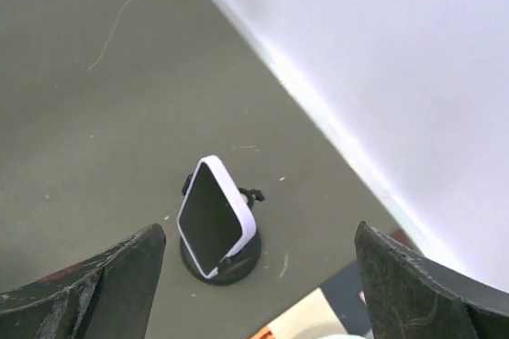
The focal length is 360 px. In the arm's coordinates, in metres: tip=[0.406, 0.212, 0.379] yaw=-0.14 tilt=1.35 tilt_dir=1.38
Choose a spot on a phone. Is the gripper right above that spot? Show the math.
Phone: pixel (215, 222)
Going straight down, the gripper lands at: (192, 320)
Gap right in the picture ≈ -0.002 m
Gap up in the picture ≈ 0.060 m
Picture right, in the arm's axes = (cos(yaw), sin(yaw)) = (cos(-0.14), sin(-0.14)) = (0.990, -0.140)
Picture up, in the arm's axes = (-sin(yaw), cos(yaw)) = (0.140, 0.990)
Move = gap right · picture right + gap up · picture up = -0.002 · (0.990, -0.140) + 0.060 · (0.140, 0.990) = (0.006, 0.060) m
New position = tip + move = (0.406, 0.212) + (0.006, 0.060) = (0.412, 0.272) m
Distance to move = √(0.006² + 0.060²) = 0.060 m
Lined up (within 0.02 m)? 0.060 ≥ 0.02, so no
